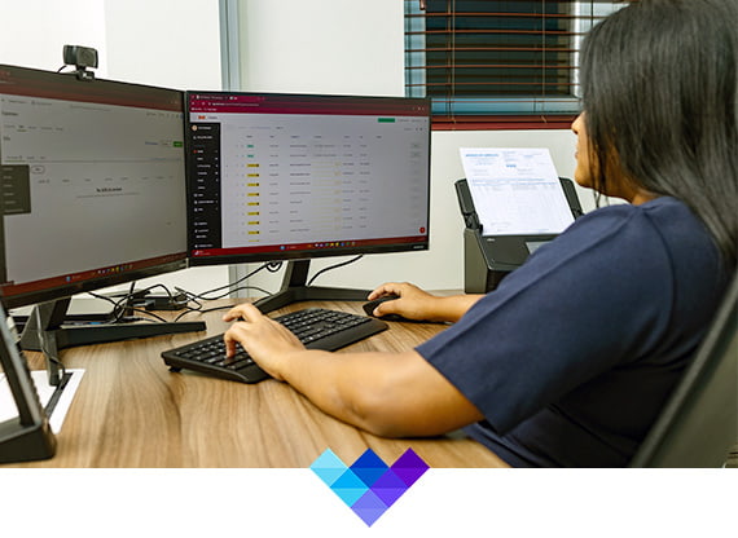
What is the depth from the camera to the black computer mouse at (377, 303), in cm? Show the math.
Edge pixels: (362, 305), (403, 318)
Actual size across the view ~ 8.8 cm
Apparent size = sqrt((403 - 362)**2 + (318 - 305)**2) = 43 px
Focal length ~ 760 px
Distance = focal length * actual size / apparent size = 760 * 8.8 / 43 = 155.5 cm
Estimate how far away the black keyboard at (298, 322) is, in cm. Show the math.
Edge pixels: (162, 357), (387, 326)
Actual size across the view ~ 37.6 cm
Apparent size = sqrt((387 - 162)**2 + (357 - 326)**2) = 227 px
Distance = focal length * actual size / apparent size = 760 * 37.6 / 227 = 125.9 cm
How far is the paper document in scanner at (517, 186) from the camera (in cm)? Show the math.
Edge pixels: (460, 149), (574, 220)
Actual size across the view ~ 33.2 cm
Apparent size = sqrt((574 - 460)**2 + (220 - 149)**2) = 134 px
Distance = focal length * actual size / apparent size = 760 * 33.2 / 134 = 188.3 cm
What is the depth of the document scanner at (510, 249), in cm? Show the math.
Edge pixels: (460, 212), (583, 212)
Actual size across the view ~ 28.9 cm
Apparent size = 583 - 460 = 123 px
Distance = focal length * actual size / apparent size = 760 * 28.9 / 123 = 178.6 cm
